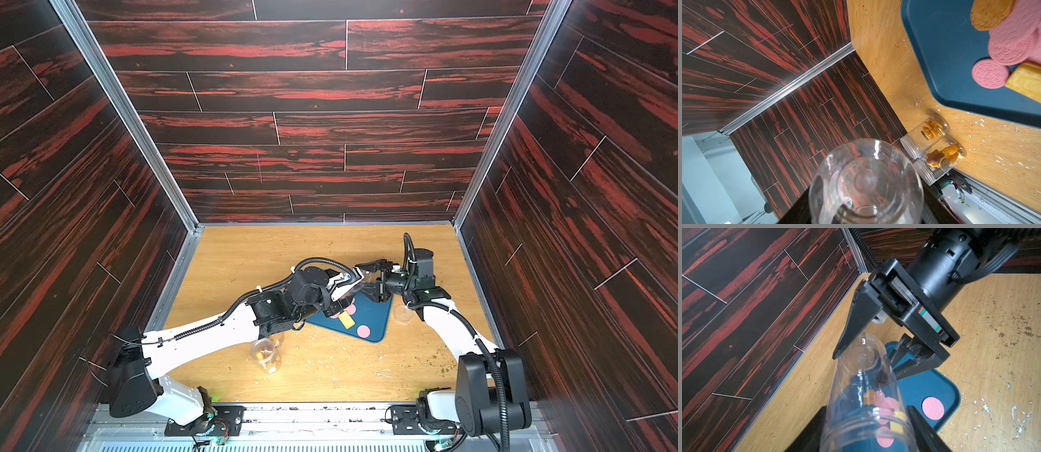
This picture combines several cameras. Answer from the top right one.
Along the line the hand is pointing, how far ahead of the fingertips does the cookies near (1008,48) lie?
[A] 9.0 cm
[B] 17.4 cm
A
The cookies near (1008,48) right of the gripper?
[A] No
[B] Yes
B
